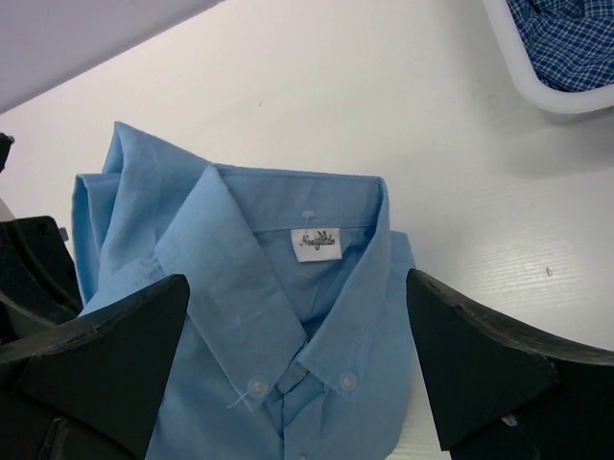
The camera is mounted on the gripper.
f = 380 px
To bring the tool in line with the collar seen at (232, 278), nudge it left.
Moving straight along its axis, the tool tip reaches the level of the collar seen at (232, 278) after 0.5 in.
